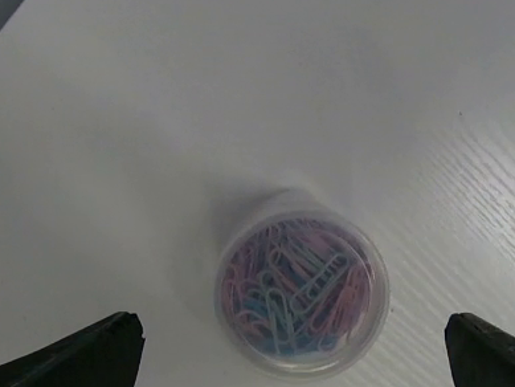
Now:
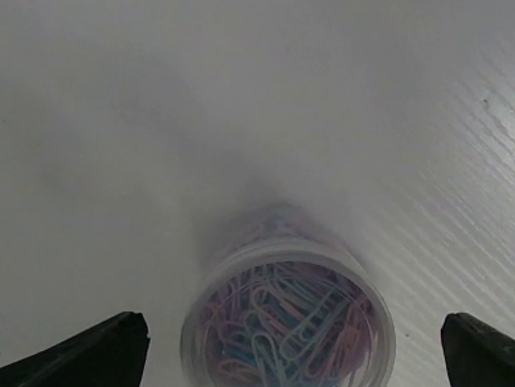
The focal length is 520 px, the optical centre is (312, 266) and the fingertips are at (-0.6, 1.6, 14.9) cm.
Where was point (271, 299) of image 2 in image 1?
[284, 261]
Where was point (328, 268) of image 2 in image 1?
[333, 236]
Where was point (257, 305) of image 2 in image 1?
[272, 265]
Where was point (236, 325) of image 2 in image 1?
[252, 283]
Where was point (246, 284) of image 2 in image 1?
[263, 246]
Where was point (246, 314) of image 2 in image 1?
[262, 274]
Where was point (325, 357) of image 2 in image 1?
[326, 315]
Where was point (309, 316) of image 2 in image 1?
[314, 277]
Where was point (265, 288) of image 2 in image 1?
[279, 250]
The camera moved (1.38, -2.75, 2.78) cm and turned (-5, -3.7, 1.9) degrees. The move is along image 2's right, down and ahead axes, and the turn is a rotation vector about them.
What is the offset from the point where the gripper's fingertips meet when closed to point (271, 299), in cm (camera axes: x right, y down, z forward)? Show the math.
In image 1: (284, 261)
Lens distortion: small
Corrected for the turn = (284, 261) rotated by (5, 3.7, -1.9) degrees = (317, 216)
Parallax in y = 216 − 299 = -83 px
Pixels from centre = 216 − 266 = -50 px
Depth = (focal length × move down − pixels from centre × move ahead) / parallax = (520 × (-2.75) − (-50) × 2.78) / (-83) = (-1430 − (-139)) / (-83) = -1291 / (-83) = 15.6 cm
Right of the camera = (x − centre x) × depth / focal length = (271 − 312) × 15.6 / 520 = -1.2 cm
Down from the camera = (y − centre y) × depth / focal length = (299 − 266) × 15.6 / 520 = 1.0 cm
From the fingertips = (right, down, depth) − fingertips = (-1.2, 1.0, 15.6) − (-0.6, 1.6, 14.9) = (-0.6, -0.6, 0.7) cm
Between the fingers? maybe
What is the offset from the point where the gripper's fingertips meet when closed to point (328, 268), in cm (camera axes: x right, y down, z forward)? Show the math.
In image 1: (333, 236)
Lens distortion: small
Corrected for the turn = (333, 236) rotated by (5, 3.7, -1.9) degrees = (365, 189)
Parallax in y = 189 − 268 = -79 px
Pixels from centre = 189 − 266 = -77 px
Depth = (focal length × move down − pixels from centre × move ahead) / parallax = (520 × (-2.75) − (-77) × 2.78) / (-79) = (-1430 − (-214.06)) / (-79) = -1215.94 / (-79) = 15.4 cm
Right of the camera = (x − centre x) × depth / focal length = (328 − 312) × 15.4 / 520 = 0.5 cm
Down from the camera = (y − centre y) × depth / focal length = (268 − 266) × 15.4 / 520 = 0.1 cm
From the fingertips = (right, down, depth) − fingertips = (0.5, 0.1, 15.4) − (-0.6, 1.6, 14.9) = (1.1, -1.5, 0.5) cm
Between the fingers? maybe
